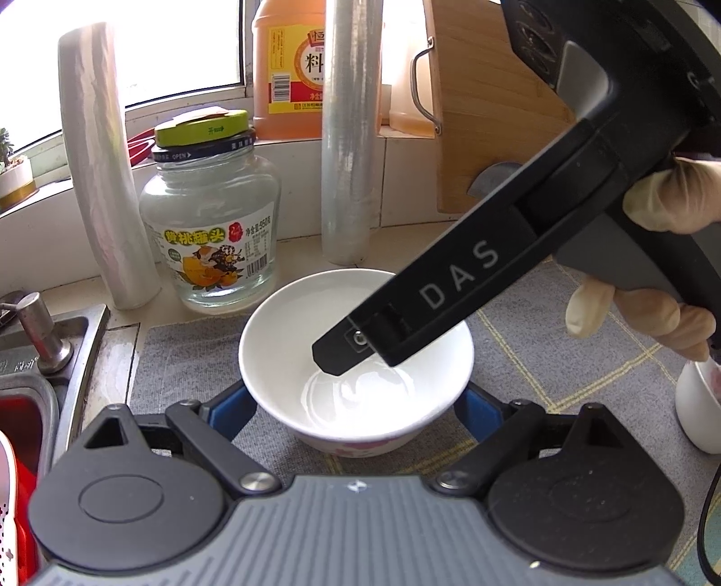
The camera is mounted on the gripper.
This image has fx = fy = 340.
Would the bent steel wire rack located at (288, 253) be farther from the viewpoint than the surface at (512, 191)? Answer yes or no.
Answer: I don't see the bent steel wire rack anywhere in the frame.
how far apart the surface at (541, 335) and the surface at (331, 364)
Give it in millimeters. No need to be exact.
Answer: 203 mm.
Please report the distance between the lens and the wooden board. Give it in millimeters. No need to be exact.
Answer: 268 mm.
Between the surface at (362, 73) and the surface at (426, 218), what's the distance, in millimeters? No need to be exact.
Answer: 213 mm.
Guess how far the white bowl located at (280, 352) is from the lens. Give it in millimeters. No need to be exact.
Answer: 167 mm.
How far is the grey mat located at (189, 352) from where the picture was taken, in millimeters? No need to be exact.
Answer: 218 mm.
